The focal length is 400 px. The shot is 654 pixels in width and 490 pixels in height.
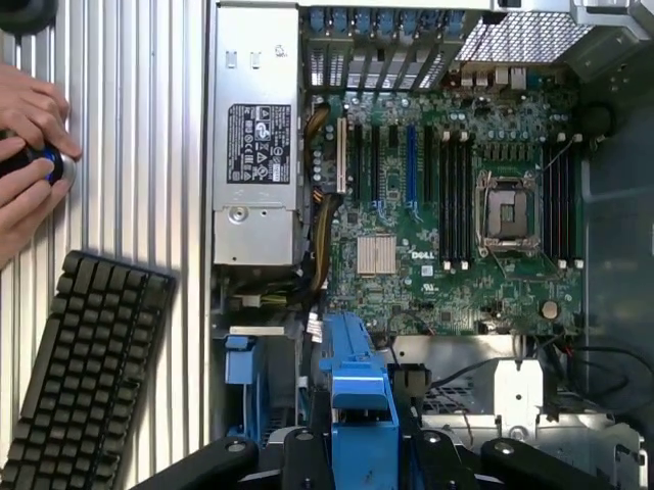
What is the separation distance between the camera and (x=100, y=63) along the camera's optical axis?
484 millimetres

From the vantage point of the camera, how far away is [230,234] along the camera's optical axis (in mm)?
320

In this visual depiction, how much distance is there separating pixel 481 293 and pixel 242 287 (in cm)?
27.9

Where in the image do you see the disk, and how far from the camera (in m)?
(357, 392), 0.113 m

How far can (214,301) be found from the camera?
33.3cm

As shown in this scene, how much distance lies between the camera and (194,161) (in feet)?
1.60

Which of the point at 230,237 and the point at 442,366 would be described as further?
the point at 442,366

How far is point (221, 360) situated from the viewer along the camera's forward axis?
336mm

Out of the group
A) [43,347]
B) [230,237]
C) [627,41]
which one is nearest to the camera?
[230,237]

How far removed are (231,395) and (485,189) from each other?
359 millimetres

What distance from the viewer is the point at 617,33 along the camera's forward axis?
355 millimetres

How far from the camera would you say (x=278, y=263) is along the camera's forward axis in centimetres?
32.1

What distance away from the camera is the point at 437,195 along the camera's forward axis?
18.70 inches

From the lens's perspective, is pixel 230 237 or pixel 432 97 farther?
pixel 432 97

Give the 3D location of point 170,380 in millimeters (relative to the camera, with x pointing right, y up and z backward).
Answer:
(-189, -158, -483)

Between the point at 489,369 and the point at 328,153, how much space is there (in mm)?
290

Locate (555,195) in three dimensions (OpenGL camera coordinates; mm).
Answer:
(273, 65, -476)

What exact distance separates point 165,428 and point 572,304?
0.51 meters

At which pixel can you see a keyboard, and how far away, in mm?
(83, 379), 450 mm
